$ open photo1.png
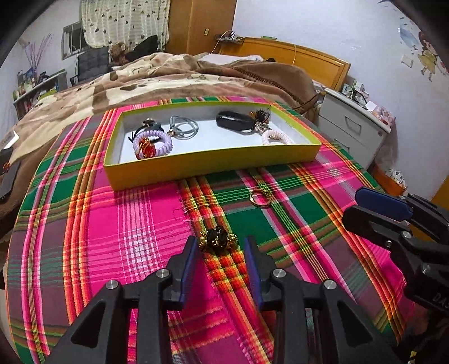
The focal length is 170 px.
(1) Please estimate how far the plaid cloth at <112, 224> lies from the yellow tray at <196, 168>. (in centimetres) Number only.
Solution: 10.0
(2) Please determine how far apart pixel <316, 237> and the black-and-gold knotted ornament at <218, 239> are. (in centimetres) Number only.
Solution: 10.0
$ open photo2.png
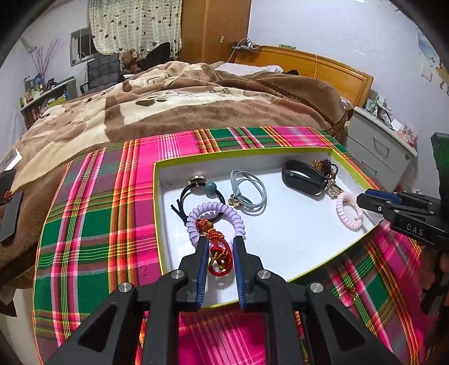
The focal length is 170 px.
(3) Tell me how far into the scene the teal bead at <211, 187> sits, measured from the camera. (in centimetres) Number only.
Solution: 18.7
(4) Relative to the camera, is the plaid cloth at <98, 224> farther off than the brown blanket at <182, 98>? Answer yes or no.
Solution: no
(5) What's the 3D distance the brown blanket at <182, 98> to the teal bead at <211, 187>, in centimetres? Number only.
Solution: 58.2
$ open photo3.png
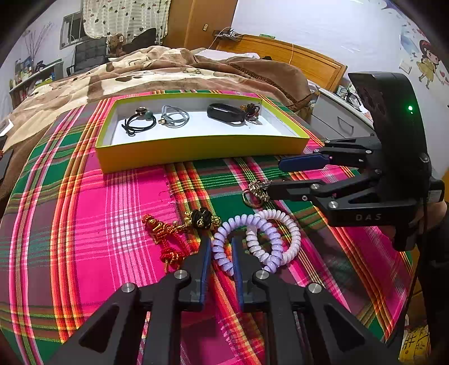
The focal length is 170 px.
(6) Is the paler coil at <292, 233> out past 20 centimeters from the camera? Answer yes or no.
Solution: no
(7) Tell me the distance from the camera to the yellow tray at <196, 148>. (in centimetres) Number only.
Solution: 17.6
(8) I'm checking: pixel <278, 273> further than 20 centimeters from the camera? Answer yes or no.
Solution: no
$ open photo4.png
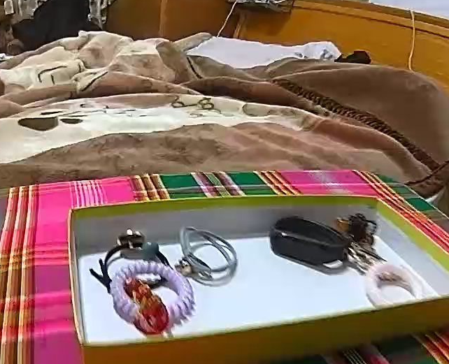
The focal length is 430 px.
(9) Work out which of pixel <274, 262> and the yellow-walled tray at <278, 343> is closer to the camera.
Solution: yellow-walled tray at <278, 343>
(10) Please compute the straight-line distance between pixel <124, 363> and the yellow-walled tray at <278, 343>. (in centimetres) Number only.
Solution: 8.4
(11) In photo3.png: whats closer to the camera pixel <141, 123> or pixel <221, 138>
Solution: pixel <221, 138>
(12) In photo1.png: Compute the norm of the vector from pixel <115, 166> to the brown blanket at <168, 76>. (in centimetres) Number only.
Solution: 94.0
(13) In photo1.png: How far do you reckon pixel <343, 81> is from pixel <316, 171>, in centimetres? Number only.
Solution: 117.6
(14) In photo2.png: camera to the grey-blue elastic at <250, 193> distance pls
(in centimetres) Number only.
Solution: 19.8
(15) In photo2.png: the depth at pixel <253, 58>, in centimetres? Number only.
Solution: 136.5
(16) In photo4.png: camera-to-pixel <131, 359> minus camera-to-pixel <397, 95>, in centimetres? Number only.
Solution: -77.9
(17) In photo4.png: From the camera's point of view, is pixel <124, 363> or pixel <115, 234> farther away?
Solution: pixel <115, 234>
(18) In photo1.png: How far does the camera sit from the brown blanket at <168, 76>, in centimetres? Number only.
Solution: 77.3
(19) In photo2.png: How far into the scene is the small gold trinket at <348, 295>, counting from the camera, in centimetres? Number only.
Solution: 11.6
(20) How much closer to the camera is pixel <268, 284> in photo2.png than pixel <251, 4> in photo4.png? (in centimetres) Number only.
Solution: 193.7
